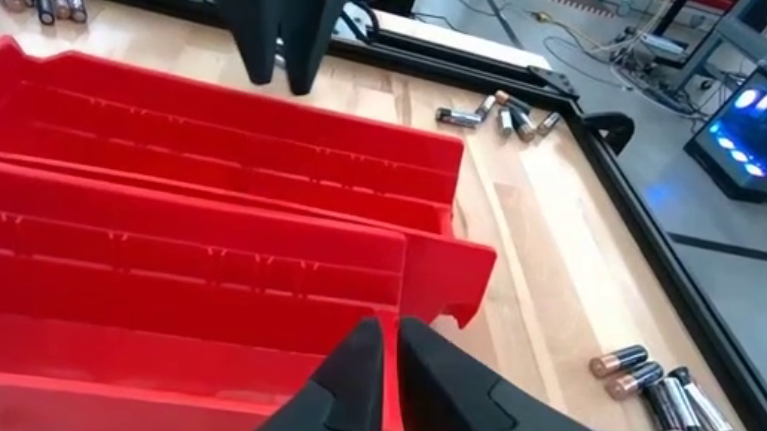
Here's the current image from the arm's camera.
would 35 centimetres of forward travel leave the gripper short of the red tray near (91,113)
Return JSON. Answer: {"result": false}
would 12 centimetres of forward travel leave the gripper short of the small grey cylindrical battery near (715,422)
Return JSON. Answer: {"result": true}
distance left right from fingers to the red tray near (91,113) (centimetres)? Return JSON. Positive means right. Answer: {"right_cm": -17}
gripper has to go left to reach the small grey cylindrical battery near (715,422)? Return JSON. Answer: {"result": false}
